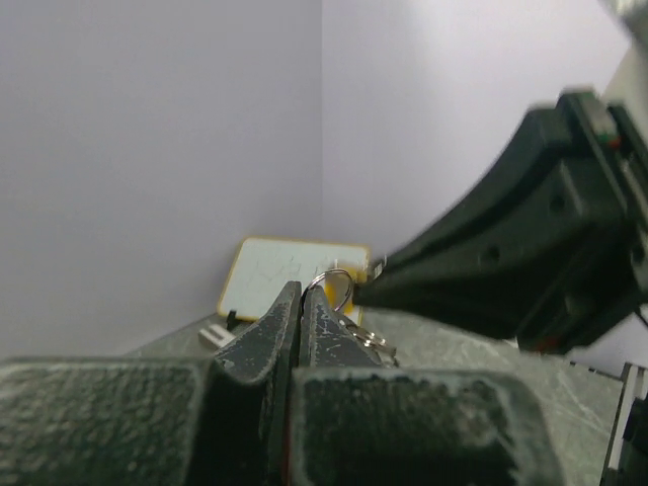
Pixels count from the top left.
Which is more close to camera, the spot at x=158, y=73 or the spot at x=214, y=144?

the spot at x=158, y=73

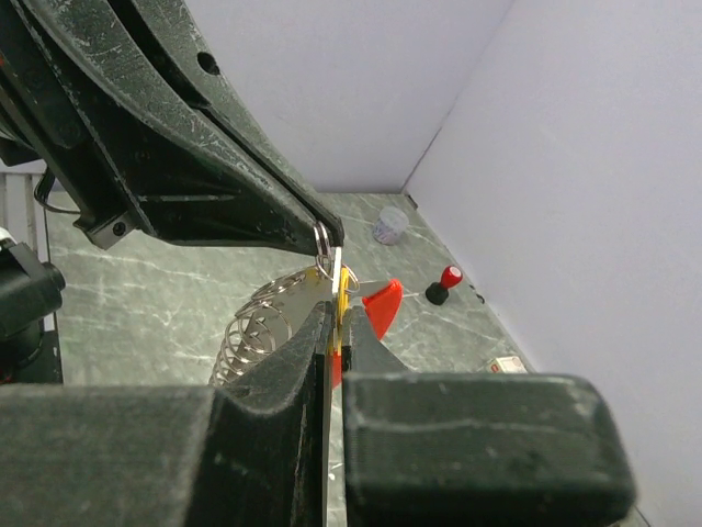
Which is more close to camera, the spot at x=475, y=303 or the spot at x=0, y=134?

the spot at x=0, y=134

